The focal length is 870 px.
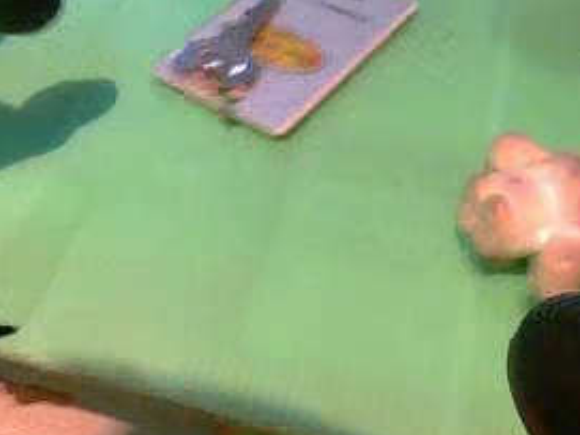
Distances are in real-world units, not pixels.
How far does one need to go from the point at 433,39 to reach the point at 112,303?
5.33 inches

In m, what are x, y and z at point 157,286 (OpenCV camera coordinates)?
(-0.032, 0.017, 0.209)

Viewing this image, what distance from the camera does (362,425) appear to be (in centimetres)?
18.7

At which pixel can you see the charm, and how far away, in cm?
[548, 211], 20.2 cm

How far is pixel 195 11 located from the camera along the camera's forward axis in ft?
0.93

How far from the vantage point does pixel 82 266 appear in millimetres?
211

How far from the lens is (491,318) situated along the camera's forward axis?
0.21 m

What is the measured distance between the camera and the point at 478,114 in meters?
0.25

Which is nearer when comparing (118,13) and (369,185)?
(369,185)

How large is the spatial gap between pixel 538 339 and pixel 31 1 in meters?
0.15

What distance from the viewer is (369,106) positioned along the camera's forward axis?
0.26m

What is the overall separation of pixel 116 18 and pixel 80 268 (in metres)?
0.10

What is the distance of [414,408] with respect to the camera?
190 millimetres

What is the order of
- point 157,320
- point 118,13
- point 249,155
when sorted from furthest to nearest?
point 118,13 > point 249,155 > point 157,320

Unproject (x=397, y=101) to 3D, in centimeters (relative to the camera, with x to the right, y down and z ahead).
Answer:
(3.0, -3.3, 25.7)

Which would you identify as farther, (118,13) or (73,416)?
(118,13)

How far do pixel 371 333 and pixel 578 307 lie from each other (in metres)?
0.11

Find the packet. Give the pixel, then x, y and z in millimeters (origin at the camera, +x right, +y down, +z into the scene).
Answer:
(290, 41), at (-1, -54, 272)

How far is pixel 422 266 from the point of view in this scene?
216mm
